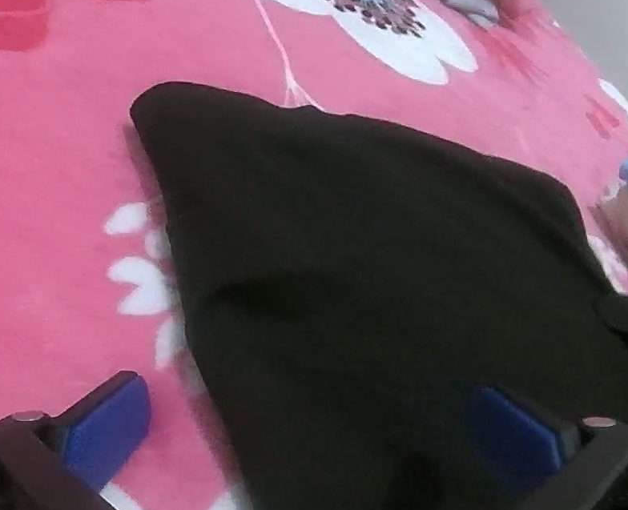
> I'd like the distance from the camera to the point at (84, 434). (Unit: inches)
4.3 inches.
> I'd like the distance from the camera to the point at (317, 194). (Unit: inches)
8.6 inches.
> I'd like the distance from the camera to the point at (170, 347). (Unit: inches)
6.5 inches.
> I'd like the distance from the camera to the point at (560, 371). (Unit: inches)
8.9 inches.
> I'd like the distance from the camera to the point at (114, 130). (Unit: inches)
8.5 inches.
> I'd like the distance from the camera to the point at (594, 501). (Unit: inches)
2.8 inches.
